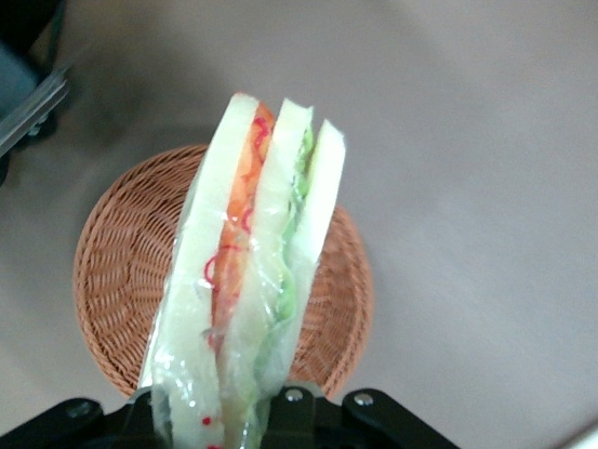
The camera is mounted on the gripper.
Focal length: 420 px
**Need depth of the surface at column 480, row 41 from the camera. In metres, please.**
In this image, the depth of the surface at column 480, row 41 is roughly 0.404 m.

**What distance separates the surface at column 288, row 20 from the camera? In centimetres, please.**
From the lens, the surface at column 288, row 20 is about 41.3 cm away.

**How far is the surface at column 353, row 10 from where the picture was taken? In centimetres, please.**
The distance between the lens and the surface at column 353, row 10 is 40.8 cm.

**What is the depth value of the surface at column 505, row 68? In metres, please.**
Relative to the camera, the surface at column 505, row 68 sits at a depth of 0.406 m.

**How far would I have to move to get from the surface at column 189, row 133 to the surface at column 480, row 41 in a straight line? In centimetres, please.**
The distance from the surface at column 189, row 133 to the surface at column 480, row 41 is 30.2 cm.

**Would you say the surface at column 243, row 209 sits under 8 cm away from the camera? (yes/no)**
no

